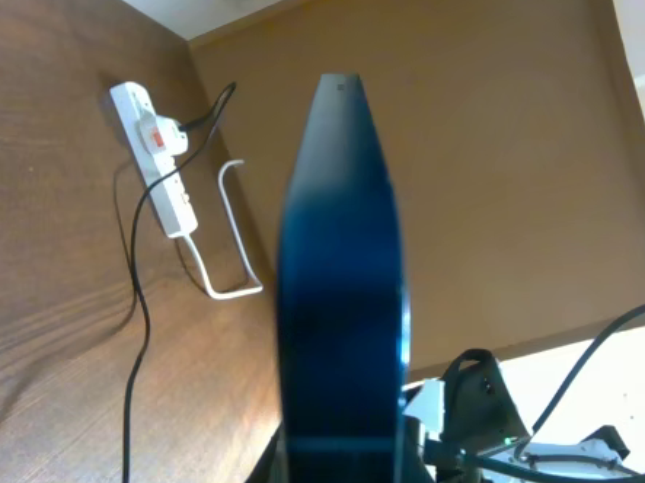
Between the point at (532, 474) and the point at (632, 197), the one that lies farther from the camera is the point at (632, 197).
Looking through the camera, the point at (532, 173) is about ninety-two centimetres away.
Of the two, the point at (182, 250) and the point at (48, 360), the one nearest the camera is the point at (48, 360).
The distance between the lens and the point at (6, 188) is thirty-nine centimetres.
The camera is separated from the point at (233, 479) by fifty-nine centimetres.
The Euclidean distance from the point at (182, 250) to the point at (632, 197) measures eighty-four centimetres.
